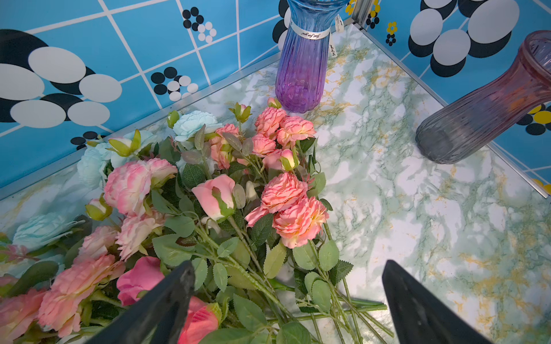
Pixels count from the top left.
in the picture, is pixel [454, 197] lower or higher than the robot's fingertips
higher
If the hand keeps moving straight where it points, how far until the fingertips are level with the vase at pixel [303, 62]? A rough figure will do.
30 cm
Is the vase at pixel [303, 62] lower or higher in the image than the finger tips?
higher
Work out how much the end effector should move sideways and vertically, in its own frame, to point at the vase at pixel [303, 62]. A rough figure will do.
right: 3 cm, up: 8 cm
